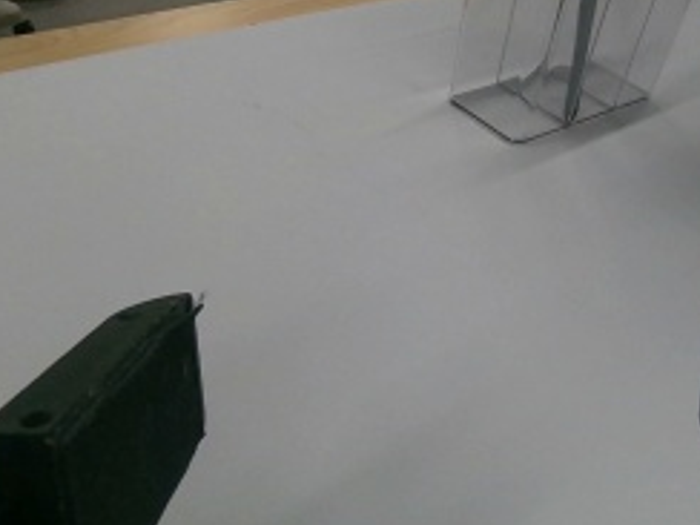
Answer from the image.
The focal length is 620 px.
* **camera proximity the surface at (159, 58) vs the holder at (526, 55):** The holder at (526, 55).
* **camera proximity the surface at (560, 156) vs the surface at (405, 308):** The surface at (405, 308).
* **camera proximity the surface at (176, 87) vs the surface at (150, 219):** The surface at (150, 219).
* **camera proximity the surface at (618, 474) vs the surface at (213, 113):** The surface at (618, 474).
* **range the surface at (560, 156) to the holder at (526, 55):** 0.06 metres.
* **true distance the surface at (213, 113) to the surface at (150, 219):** 0.09 metres.
